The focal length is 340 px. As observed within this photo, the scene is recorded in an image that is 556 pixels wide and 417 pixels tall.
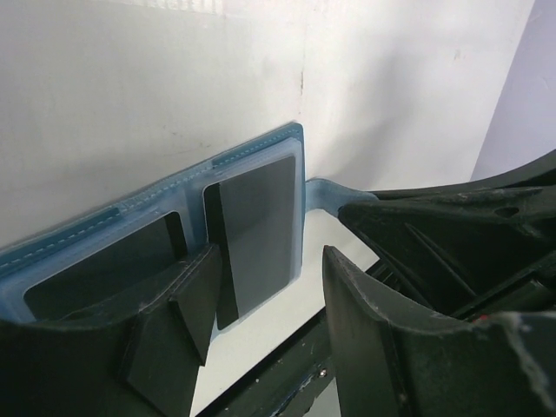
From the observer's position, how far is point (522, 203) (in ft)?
0.499

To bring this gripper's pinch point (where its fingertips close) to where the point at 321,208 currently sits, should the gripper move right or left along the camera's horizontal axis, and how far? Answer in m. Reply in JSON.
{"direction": "right", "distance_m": 0.029}

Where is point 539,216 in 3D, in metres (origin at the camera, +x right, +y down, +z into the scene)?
(0.109, 0.002, 0.142)

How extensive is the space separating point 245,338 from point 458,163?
411mm

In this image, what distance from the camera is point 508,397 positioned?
0.032 metres

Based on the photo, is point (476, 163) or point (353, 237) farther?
point (476, 163)

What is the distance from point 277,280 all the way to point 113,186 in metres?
0.116

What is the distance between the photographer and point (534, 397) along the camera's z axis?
0.030m

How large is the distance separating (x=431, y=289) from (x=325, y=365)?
21.3 centimetres

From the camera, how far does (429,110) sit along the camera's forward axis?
0.317 meters

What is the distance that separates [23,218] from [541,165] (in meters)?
0.222

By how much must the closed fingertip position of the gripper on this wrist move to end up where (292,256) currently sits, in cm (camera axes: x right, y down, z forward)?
(1.1, 1.1, 5.7)

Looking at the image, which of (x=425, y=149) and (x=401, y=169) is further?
(x=425, y=149)

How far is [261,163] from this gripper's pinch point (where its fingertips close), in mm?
39

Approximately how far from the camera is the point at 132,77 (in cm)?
10.7

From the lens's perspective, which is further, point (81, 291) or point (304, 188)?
point (304, 188)

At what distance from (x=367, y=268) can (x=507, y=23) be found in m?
0.351

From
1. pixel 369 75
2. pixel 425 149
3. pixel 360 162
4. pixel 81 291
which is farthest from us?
pixel 425 149

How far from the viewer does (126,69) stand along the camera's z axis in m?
0.104

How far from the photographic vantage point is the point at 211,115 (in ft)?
0.442

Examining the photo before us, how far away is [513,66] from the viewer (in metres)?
0.542

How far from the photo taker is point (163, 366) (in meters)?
0.079

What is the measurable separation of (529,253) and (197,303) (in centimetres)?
14.4

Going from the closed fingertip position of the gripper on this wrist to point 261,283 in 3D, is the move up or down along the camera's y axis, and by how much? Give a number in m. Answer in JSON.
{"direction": "down", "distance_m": 0.025}

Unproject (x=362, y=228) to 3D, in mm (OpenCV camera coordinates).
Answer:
(45, 9, 190)

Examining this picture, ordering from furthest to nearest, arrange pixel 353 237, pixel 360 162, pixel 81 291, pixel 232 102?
1. pixel 353 237
2. pixel 360 162
3. pixel 232 102
4. pixel 81 291

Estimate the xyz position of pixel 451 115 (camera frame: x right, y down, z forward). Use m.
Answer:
(0.189, -0.108, 0.375)
